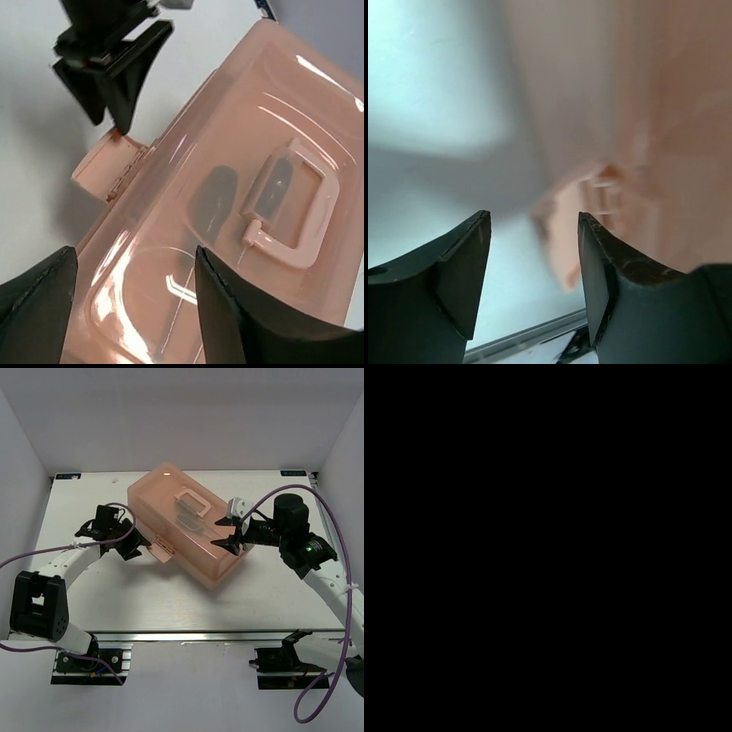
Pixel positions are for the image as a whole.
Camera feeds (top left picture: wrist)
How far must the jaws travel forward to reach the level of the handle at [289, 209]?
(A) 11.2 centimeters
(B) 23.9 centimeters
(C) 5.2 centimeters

A

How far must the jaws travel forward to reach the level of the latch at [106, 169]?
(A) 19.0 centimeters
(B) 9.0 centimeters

A

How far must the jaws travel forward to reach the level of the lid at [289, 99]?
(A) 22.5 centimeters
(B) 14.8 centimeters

A

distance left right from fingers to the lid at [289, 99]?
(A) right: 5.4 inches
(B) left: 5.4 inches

A

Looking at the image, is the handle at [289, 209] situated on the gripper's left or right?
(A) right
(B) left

A

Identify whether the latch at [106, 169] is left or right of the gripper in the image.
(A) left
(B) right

A

